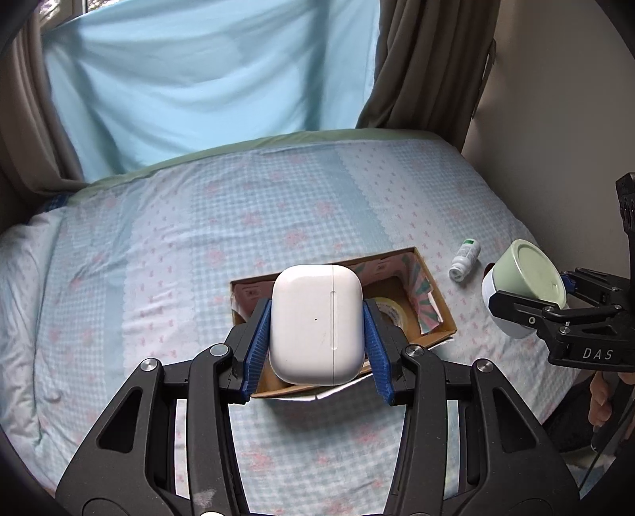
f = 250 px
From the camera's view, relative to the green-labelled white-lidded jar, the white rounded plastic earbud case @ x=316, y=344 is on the left.
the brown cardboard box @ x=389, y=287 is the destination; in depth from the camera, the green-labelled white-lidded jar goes farther
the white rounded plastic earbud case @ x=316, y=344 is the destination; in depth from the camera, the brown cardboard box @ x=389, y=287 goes closer
